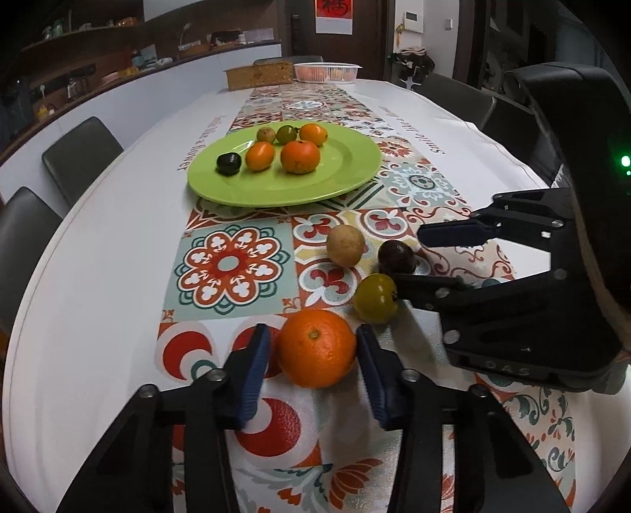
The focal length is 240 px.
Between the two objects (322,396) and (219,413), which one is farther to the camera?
(322,396)

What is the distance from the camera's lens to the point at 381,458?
0.092 metres

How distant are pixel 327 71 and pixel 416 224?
0.815 m

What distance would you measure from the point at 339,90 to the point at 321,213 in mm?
655

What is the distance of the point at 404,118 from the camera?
0.411 meters

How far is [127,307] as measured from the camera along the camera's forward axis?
0.148 metres

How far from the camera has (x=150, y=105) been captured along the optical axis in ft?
3.363

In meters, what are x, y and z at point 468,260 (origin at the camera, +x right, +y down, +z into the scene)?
(0.129, -0.006, 0.171)

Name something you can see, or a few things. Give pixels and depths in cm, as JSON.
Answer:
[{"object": "white basket", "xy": [327, 72], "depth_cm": 66.5}, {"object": "green fruit", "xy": [375, 298], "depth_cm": 12.6}, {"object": "green plate", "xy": [347, 174], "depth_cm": 22.4}, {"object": "large orange", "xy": [316, 347], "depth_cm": 10.1}, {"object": "wicker box", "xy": [259, 75], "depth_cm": 68.2}]

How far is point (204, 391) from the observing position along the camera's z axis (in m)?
0.067

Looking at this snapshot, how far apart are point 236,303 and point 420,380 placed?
12.0 centimetres

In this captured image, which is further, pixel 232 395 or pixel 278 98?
pixel 278 98

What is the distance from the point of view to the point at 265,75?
2.252 ft

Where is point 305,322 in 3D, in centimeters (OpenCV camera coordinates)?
(-0.4, 2.5, 10.9)

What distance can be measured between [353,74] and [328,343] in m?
0.979

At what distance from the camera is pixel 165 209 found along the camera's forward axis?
22.3 cm

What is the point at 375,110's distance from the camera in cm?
44.4

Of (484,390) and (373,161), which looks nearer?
(484,390)
